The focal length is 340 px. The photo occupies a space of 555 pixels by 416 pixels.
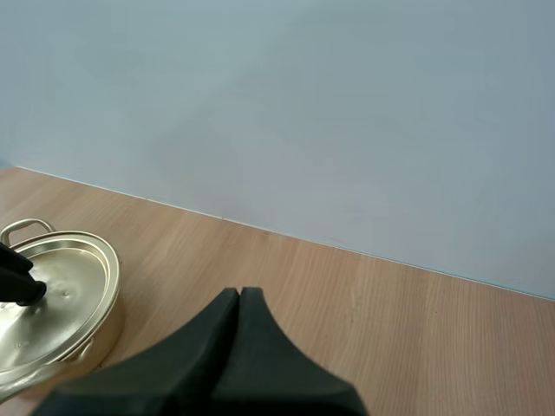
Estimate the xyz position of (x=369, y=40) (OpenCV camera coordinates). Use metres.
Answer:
(0.071, -0.134, 0.262)

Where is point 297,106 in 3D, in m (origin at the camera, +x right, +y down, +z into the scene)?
(0.017, -0.102, 0.325)

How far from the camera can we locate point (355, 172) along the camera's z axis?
1.158 ft

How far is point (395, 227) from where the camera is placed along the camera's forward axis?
38.2 cm

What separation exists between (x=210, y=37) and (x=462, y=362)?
398 mm

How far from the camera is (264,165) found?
0.394 meters

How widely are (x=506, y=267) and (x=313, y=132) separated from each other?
256 millimetres

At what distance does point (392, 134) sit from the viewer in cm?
30.8

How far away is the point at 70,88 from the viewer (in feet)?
1.406

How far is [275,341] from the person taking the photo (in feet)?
0.260

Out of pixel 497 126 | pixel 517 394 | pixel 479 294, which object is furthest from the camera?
pixel 479 294

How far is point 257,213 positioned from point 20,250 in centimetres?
27.5

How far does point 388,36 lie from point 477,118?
9.8 cm

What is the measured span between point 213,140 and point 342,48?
18.7 centimetres

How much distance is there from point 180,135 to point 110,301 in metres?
0.207

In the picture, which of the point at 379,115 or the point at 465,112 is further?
the point at 379,115

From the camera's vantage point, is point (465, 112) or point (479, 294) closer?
point (465, 112)

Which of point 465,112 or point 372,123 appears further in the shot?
point 372,123

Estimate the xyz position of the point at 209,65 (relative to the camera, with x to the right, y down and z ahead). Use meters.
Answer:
(-0.070, -0.145, 0.331)

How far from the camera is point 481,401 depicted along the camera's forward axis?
30.3 centimetres

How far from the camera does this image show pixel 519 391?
30.8cm

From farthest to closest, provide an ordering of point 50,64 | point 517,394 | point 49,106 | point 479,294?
1. point 49,106
2. point 50,64
3. point 479,294
4. point 517,394

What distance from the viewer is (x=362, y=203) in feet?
1.237
